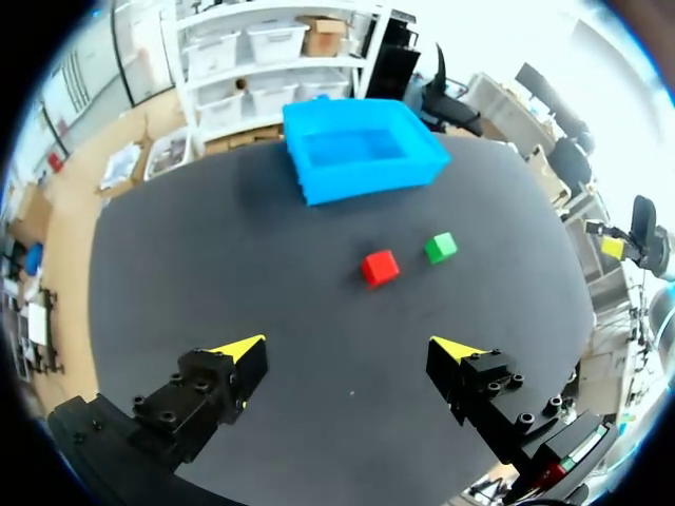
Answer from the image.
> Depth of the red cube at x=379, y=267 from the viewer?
Close to 25.1 cm.
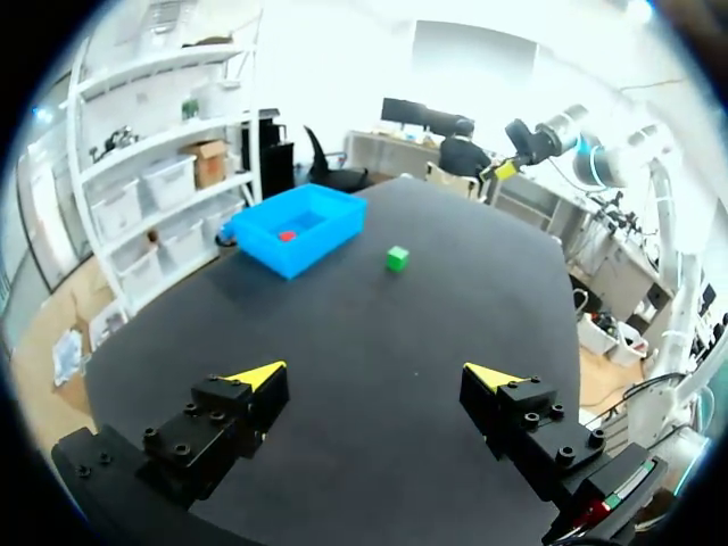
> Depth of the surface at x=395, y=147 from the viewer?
Close to 300.0 cm.
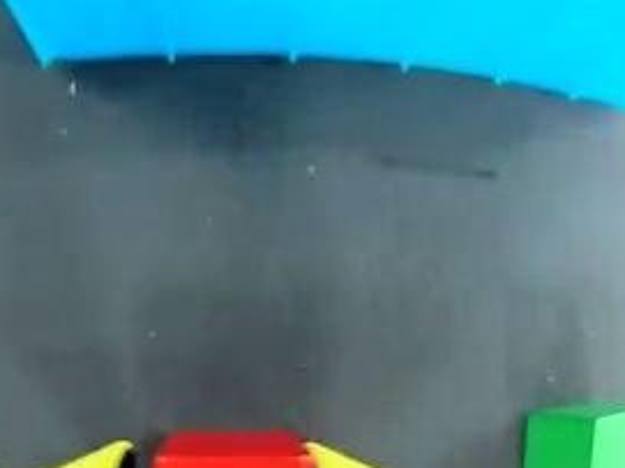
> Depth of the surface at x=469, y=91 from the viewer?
Close to 14.7 cm.
